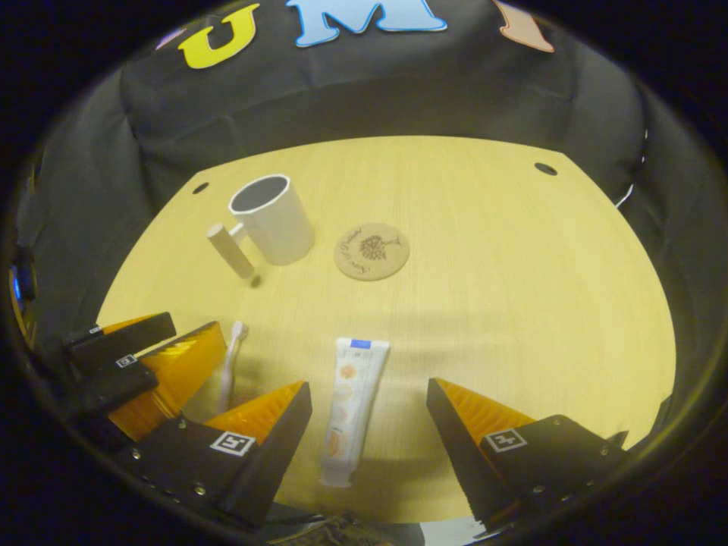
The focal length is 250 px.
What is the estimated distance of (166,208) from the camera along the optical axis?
56.5 centimetres

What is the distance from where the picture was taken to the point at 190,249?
1.250 feet

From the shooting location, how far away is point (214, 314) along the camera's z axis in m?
0.281

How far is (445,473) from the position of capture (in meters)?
0.140

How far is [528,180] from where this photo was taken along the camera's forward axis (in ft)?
1.220

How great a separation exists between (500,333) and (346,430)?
182mm

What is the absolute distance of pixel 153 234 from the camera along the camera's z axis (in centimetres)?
47.8

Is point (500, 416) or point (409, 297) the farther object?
point (409, 297)

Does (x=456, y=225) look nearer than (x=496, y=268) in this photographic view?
No

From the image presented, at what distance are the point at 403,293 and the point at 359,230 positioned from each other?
0.398ft

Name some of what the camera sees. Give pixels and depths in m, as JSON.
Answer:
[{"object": "coaster", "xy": [372, 252], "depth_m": 0.305}, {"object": "white toothpaste tube", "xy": [352, 406], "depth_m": 0.185}, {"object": "cup", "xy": [271, 218], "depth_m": 0.250}]

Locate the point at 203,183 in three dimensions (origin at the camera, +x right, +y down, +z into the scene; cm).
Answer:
(-46.9, -31.4, 58.9)

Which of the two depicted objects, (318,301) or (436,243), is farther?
(436,243)

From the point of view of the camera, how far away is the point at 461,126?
1.585 feet

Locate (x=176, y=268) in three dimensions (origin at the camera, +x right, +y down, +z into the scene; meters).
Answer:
(-0.336, -0.020, 0.357)

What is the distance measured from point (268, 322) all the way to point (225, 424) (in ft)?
0.624

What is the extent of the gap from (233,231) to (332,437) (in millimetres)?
251

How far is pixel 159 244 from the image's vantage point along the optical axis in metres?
0.430
